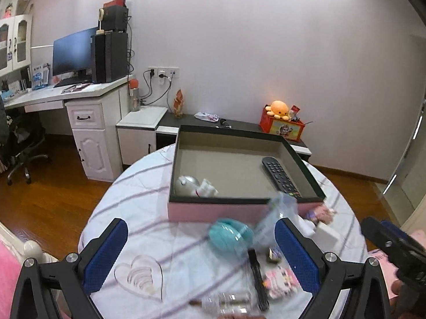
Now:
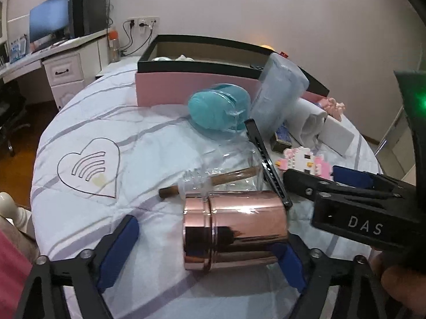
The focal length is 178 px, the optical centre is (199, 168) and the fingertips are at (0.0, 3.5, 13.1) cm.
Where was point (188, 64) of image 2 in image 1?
[210, 200]
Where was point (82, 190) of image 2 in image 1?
[138, 294]
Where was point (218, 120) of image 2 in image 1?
[230, 248]
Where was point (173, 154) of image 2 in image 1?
[198, 273]
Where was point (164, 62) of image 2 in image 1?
[191, 197]
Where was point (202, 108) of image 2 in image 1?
[218, 240]
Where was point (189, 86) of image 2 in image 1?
[208, 214]
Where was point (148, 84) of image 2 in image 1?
[177, 210]
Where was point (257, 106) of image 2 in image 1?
[258, 238]
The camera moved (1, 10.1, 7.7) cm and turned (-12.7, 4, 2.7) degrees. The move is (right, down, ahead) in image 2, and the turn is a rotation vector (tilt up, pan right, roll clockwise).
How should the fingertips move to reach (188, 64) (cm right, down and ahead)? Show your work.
Match in image 1: (210, 200)
Lens distortion: too large to triangulate
Depth ≈ 17.0 cm
Right of the camera ≈ -1.3 cm
Down from the camera ≈ -11.2 cm
Offset = (right, down, depth) - fingertips = (-1.3, -11.2, 17.0) - (0.0, 3.5, 13.1) = (-1.3, -14.7, 3.9) cm
Between the fingers? no
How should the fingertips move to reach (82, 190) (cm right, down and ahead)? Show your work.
Match in image 1: (138, 294)
Lens distortion: too large to triangulate
Depth ≈ 11.5 cm
Right of the camera ≈ -9.0 cm
Down from the camera ≈ 1.7 cm
Offset = (right, down, depth) - fingertips = (-9.0, 1.7, 11.5) - (0.0, 3.5, 13.1) = (-9.0, -1.8, -1.6) cm
Between the fingers? no
